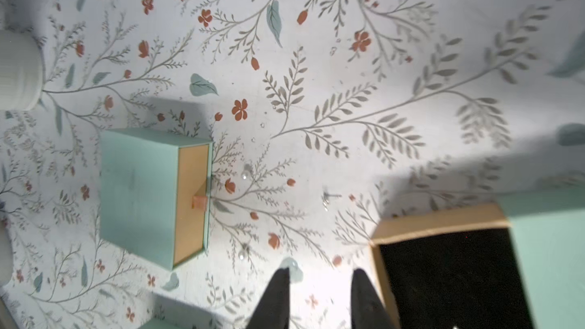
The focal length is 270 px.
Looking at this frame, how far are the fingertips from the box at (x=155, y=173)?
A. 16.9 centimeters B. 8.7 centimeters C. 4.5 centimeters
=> A
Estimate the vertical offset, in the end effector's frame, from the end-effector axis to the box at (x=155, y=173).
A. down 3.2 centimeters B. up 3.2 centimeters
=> A
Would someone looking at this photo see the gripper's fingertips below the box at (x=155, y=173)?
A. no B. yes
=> B
